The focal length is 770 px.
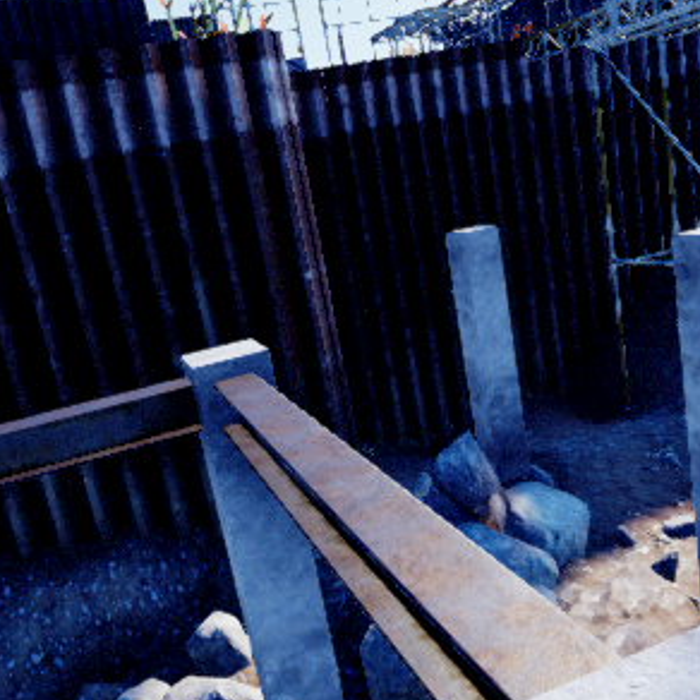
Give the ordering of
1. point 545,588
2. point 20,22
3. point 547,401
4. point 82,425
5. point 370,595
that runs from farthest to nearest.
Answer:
point 547,401
point 20,22
point 545,588
point 82,425
point 370,595

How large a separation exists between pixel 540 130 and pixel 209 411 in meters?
12.8

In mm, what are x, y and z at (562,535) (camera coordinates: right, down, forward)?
(2731, 2394, 9841)

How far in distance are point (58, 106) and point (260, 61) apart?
2.61 m

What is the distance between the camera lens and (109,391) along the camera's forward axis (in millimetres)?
10055

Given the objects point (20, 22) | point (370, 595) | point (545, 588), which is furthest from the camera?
point (20, 22)

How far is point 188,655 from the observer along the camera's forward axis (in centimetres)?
935

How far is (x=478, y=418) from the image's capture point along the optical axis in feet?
42.4

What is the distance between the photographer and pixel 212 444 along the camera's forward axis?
5847mm

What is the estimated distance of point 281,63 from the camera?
411 inches

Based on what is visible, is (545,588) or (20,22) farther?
(20,22)

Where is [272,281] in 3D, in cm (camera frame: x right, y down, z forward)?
(-107, -94, 1059)

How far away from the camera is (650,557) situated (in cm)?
1020

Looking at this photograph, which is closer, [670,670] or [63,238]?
[670,670]

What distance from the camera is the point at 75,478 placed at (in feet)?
33.3

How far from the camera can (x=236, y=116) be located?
10112mm

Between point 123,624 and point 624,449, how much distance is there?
8986mm

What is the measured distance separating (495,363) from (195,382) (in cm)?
752

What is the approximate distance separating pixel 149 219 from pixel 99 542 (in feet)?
14.4

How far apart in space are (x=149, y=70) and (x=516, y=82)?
8.86 m

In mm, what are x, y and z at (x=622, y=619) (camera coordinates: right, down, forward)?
(3134, 3108, 8790)

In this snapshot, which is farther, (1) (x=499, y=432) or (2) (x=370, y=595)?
(1) (x=499, y=432)

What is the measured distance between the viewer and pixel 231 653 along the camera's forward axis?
8.52m
